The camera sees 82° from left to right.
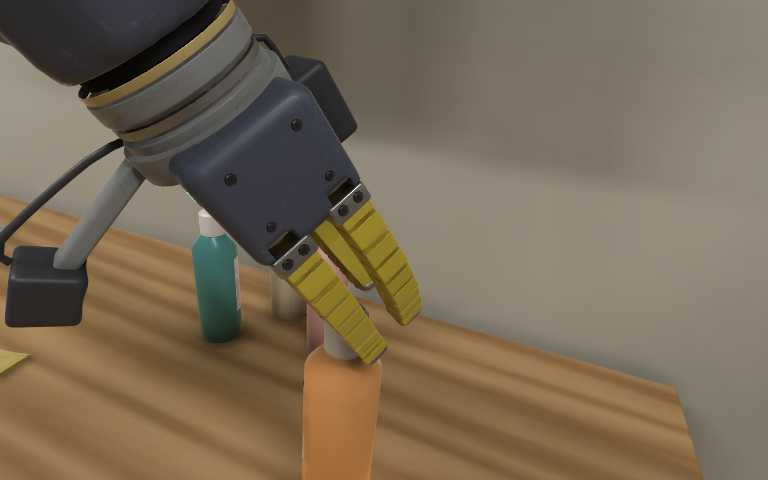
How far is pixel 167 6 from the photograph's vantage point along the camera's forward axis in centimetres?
12.6

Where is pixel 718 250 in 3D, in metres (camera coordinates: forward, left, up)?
(0.501, -0.379, -0.012)

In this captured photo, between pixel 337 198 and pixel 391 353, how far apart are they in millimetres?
417

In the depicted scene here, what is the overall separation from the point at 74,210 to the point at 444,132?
78.4cm

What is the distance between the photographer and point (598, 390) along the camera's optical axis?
1.735 feet

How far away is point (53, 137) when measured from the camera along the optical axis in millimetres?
841

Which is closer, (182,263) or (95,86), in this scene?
(95,86)

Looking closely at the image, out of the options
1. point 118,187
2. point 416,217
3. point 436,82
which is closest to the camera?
point 118,187

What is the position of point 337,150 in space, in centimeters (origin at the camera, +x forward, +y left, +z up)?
(16.5, 1.7, 3.3)

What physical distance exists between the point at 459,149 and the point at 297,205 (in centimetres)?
43.6

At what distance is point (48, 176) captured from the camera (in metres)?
0.89

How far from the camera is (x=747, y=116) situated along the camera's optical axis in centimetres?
44.8

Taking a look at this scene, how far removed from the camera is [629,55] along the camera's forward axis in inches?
18.31

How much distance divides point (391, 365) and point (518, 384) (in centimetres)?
15.3

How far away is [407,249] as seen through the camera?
64.9cm

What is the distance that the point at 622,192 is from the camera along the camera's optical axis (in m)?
0.52

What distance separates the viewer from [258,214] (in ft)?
0.51

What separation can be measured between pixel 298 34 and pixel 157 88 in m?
0.51

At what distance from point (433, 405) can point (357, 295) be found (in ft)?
0.87

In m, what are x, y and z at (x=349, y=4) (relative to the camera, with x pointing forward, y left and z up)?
(0.551, 0.043, 0.293)

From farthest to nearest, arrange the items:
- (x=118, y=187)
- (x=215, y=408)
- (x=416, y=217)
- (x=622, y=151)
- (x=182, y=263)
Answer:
1. (x=182, y=263)
2. (x=416, y=217)
3. (x=622, y=151)
4. (x=215, y=408)
5. (x=118, y=187)

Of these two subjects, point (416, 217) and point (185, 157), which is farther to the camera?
point (416, 217)

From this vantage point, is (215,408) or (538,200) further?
(538,200)
